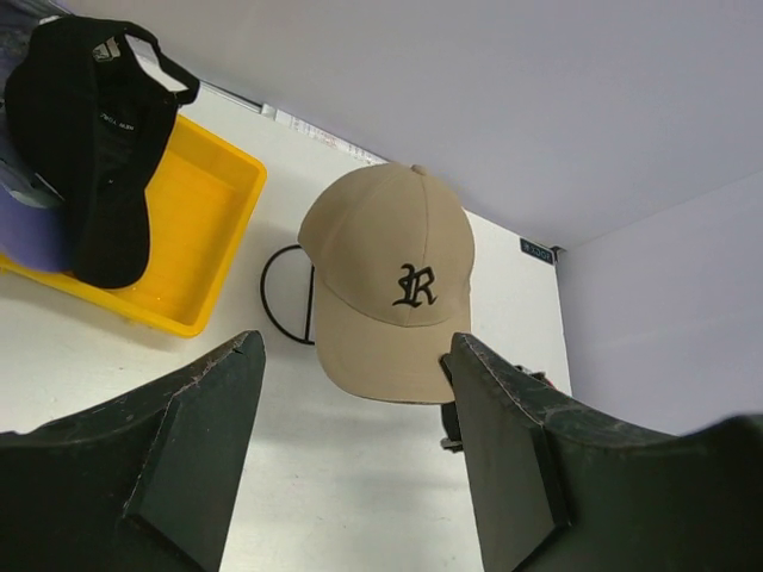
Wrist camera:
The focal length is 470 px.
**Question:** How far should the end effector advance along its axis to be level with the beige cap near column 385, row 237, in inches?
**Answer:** The beige cap near column 385, row 237: 9.0 in.

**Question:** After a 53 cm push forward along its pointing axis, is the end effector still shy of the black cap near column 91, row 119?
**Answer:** No.

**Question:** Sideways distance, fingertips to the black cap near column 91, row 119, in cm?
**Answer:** Just about 23.7 cm left.

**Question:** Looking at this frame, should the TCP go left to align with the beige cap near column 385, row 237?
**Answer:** No.

